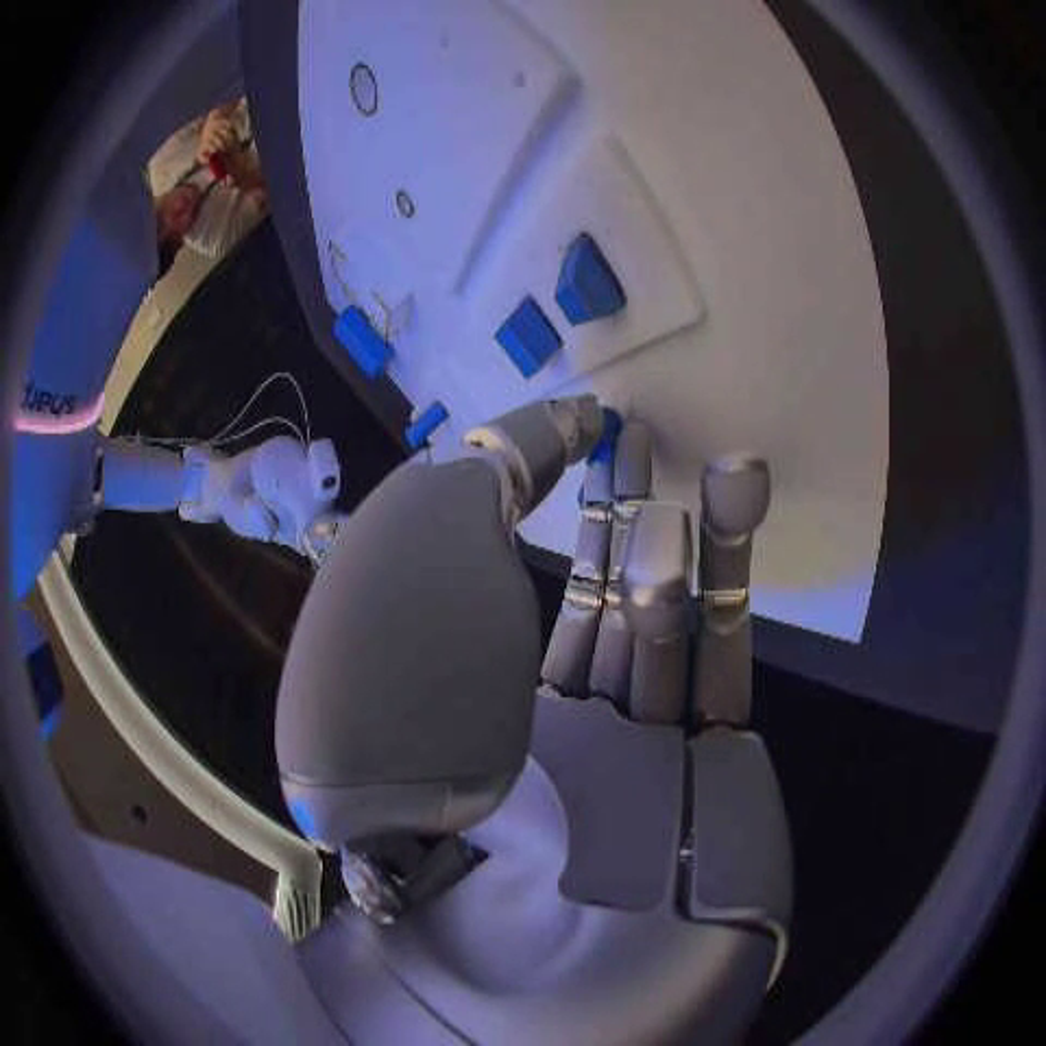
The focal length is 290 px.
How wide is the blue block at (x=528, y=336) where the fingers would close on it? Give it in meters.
0.020
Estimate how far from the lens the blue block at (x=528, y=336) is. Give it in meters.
0.107
